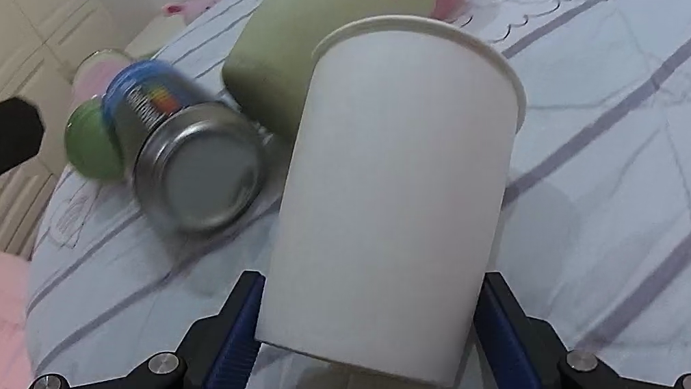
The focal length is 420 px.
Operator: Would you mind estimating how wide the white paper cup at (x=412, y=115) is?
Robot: 0.055m.
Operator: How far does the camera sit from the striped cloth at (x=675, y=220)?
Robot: 0.108m.
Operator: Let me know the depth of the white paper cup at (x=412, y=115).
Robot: 0.099m.
